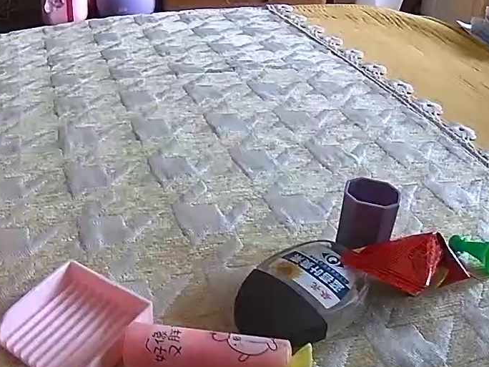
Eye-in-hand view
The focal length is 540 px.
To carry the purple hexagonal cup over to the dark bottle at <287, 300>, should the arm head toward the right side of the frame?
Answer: No
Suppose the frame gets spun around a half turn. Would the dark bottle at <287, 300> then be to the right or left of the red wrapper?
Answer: Right
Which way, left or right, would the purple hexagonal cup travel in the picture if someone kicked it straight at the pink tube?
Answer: Left
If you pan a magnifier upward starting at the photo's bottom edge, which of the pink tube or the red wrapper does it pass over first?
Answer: The pink tube
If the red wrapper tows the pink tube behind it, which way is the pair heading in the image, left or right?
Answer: Right
